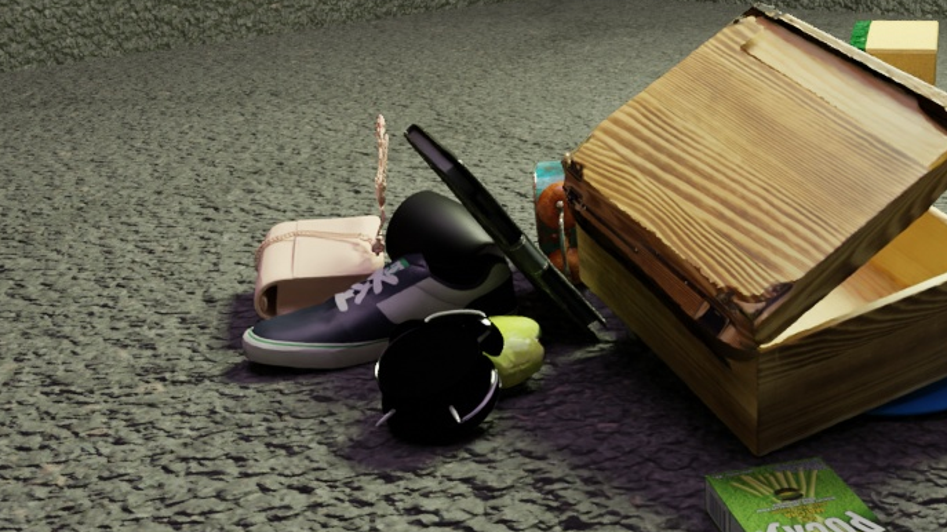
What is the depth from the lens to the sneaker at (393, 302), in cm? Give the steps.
Opposite edges: (252, 363), (506, 262)
Actual size parallel to the image plane: about 23.5 cm
Size in the image = sqrt((506 - 252)^2 + (363 - 262)^2) = 273 px
Focal length: about 1260 px
Distance from the camera = focal length * actual size / size in the image = 1260 * 23.5 / 273 = 108.5 cm
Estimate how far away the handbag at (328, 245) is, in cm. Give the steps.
Opposite edges: (381, 114), (260, 317)
Actual size parallel to the image plane: about 22.1 cm
Size in the image = sqrt((381 - 260)^2 + (317 - 114)^2) = 236 px
Distance from the camera = focal length * actual size / size in the image = 1260 * 22.1 / 236 = 118.0 cm
